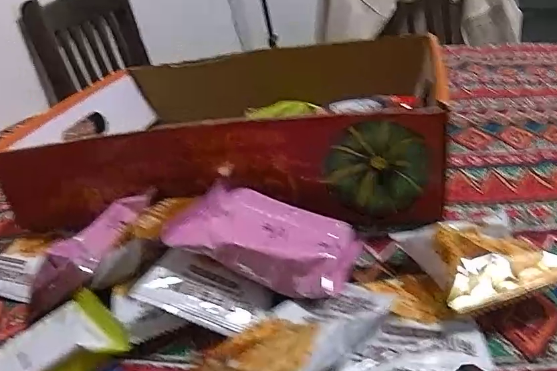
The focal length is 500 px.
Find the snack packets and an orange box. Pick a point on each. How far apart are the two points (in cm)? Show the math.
Snack packets: pixel (262, 277), depth ≈ 22.7 cm
Orange box: pixel (221, 168), depth ≈ 28.5 cm
Offset in the image plane ≈ 6.5 cm
Depth offset = 28.5 - 22.7 = 5.8 cm
Total distance = √(offset in the image plane² + depth offset²) = √(6.5² + 5.8²) = 8.7 cm
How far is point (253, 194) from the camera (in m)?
0.266
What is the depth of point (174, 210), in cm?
26.8
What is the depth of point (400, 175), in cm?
26.2
